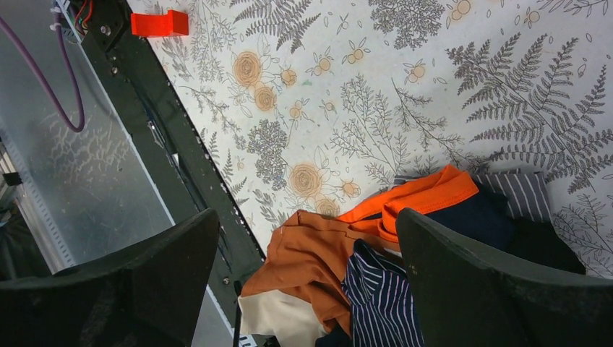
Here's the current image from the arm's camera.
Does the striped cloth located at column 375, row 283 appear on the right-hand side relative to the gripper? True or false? True
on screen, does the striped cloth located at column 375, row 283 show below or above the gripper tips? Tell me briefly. In the image, the striped cloth located at column 375, row 283 is below the gripper tips.
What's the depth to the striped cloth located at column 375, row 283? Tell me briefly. Looks like 10.4 inches.
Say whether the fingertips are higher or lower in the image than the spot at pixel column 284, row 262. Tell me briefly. The fingertips are higher in the image.
